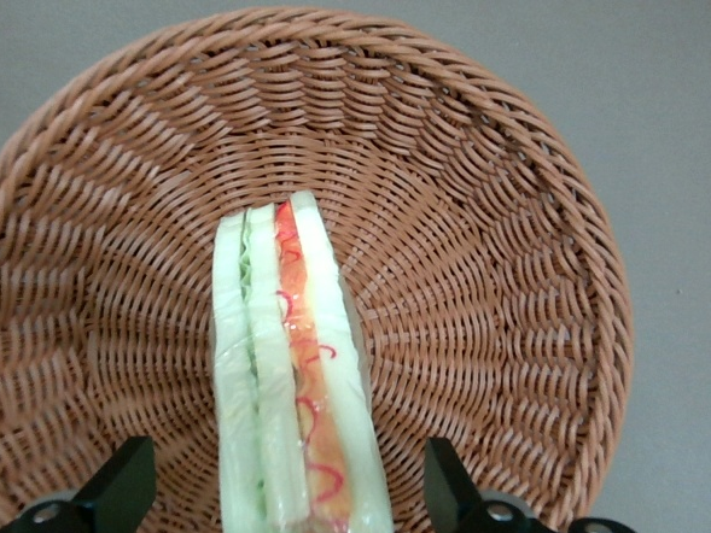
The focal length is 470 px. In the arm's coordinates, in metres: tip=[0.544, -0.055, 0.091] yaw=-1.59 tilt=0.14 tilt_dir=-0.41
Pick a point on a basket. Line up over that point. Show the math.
Basket: at (482, 241)
Spot straight below the gripper: (293, 445)
Offset right in the picture ≈ 0.096 m
Offset up in the picture ≈ 0.076 m
Picture right, in the arm's axes = (cos(yaw), sin(yaw)) = (cos(-1.59), sin(-1.59)) = (-0.019, -1.000)
Picture up, in the arm's axes = (-sin(yaw), cos(yaw)) = (1.000, -0.019)
Move = offset right × picture right + offset up × picture up = 0.096 × (-0.019, -1.000) + 0.076 × (1.000, -0.019) = (0.074, -0.097) m
Target = tip + move = (0.544, -0.055) + (0.074, -0.097) = (0.618, -0.152) m
Length of the move = √(0.074² + (-0.097)²) = 0.122 m
Lined up to begin with (within 0.02 m)? 0.122 ≥ 0.02, so no
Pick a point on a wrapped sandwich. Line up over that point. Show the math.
Wrapped sandwich: at (293, 385)
Spot straight below the gripper: (293, 445)
Offset right in the picture ≈ 0.001 m
Offset up in the picture ≈ 0.024 m
Picture right, in the arm's axes = (cos(yaw), sin(yaw)) = (cos(-1.59), sin(-1.59)) = (-0.019, -1.000)
Picture up, in the arm's axes = (-sin(yaw), cos(yaw)) = (1.000, -0.019)
Move = offset right × picture right + offset up × picture up = 0.001 × (-0.019, -1.000) + 0.024 × (1.000, -0.019) = (0.024, -0.001) m
Target = tip + move = (0.544, -0.055) + (0.024, -0.001) = (0.568, -0.056) m
Length of the move = √(0.024² + (-0.001)²) = 0.024 m
Lined up to begin with (within 0.02 m)? 0.024 ≥ 0.02, so no
